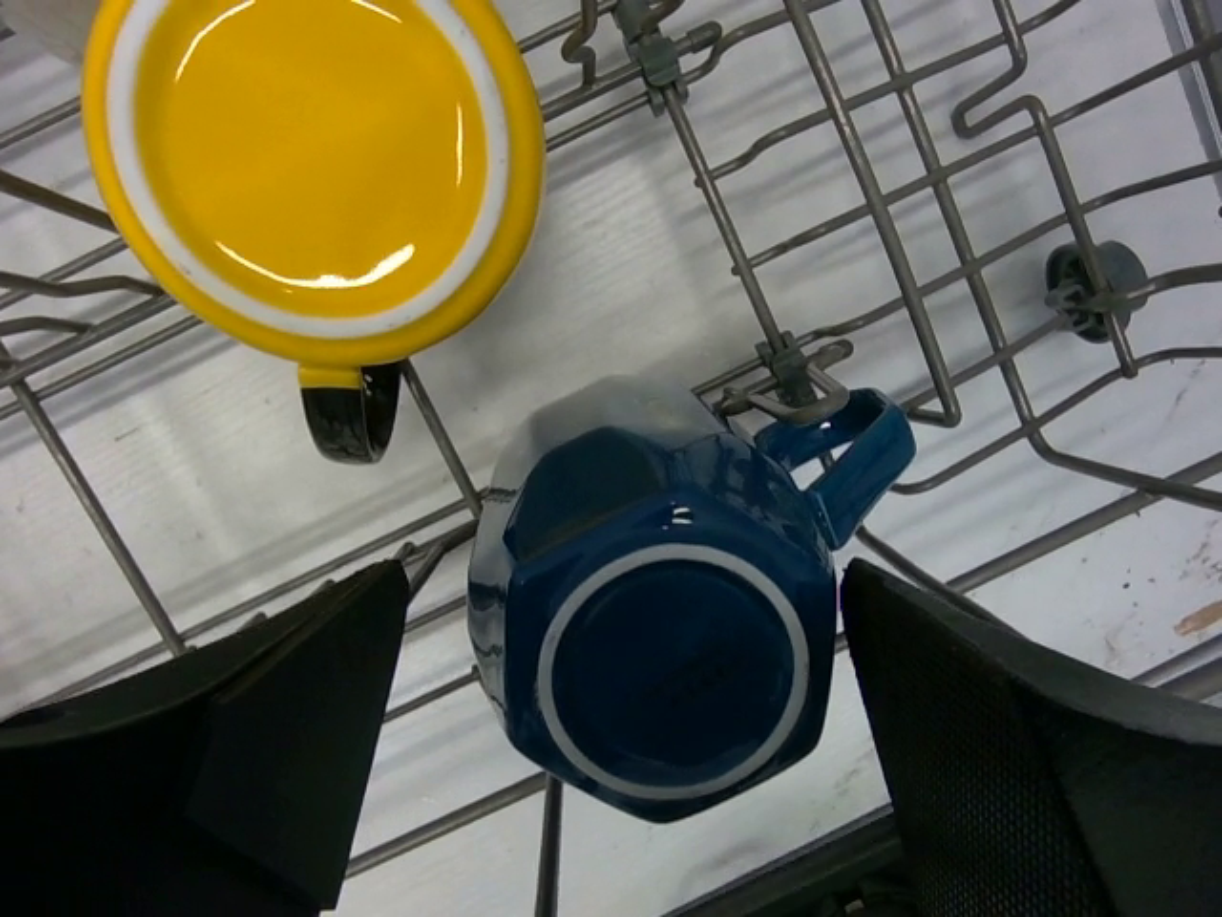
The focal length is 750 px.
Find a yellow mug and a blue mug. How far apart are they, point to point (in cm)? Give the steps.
Yellow mug: at (319, 167), depth ≈ 13.6 cm
Blue mug: at (652, 587), depth ≈ 12.4 cm
Gap in the image plane ≈ 9.6 cm
Depth gap = 13.6 − 12.4 = 1.2 cm
Straight-line distance = √(gap in the image plane² + depth gap²) = √(9.6² + 1.2²) = 9.7 cm
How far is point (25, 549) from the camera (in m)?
0.27
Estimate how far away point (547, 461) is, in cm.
14.9
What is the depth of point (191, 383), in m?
0.27
